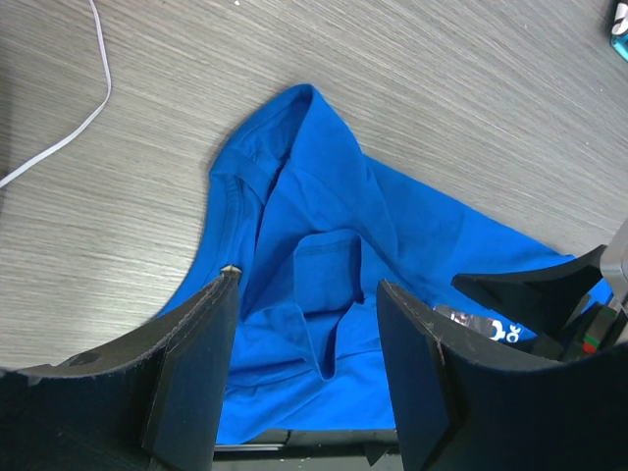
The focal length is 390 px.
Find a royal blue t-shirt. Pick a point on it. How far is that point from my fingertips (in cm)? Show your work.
Where the fingertips would meet: pixel (306, 284), depth: about 14.9 cm
Royal blue t-shirt: pixel (317, 221), depth: about 31.5 cm
Forward = object depth - fingertip depth = 31.5 - 14.9 = 16.6 cm
Right of the fingertips: about 0.5 cm
Down from the fingertips: about -3.2 cm
Total distance = sqrt(forward^2 + right^2 + down^2) = sqrt(16.6^2 + 0.5^2 + (-3.2)^2) = 16.9 cm
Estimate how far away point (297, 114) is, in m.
0.288
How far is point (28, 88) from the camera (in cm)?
22.9
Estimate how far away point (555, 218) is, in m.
0.470
